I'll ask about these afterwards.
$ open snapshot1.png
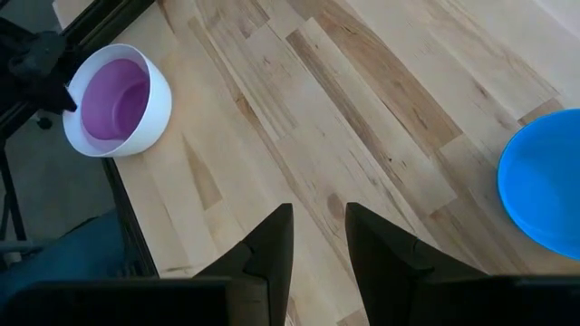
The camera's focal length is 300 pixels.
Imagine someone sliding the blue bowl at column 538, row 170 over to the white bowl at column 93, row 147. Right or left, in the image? Left.
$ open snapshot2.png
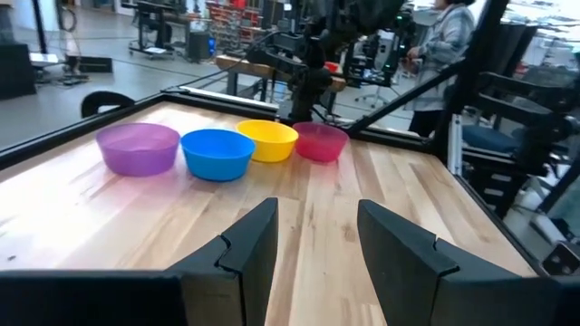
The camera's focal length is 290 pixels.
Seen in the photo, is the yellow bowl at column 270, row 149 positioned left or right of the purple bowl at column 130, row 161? Right.
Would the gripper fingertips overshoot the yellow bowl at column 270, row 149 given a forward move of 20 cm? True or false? False.
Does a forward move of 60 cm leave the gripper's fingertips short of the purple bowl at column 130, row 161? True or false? False.
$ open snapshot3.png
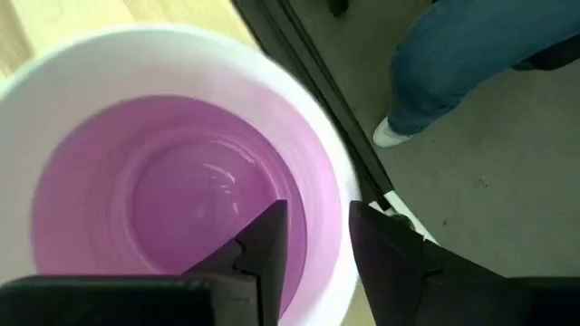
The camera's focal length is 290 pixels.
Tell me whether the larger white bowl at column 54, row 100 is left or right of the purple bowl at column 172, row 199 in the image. Left.
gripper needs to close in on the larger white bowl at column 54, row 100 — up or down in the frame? Up.
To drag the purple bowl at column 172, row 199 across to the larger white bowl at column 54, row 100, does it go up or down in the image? Up.
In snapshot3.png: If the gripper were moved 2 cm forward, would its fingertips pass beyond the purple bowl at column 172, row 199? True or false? False.
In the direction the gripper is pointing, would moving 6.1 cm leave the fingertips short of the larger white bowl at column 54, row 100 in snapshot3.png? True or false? False.
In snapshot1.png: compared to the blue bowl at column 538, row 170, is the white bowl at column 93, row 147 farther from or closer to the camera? Farther.
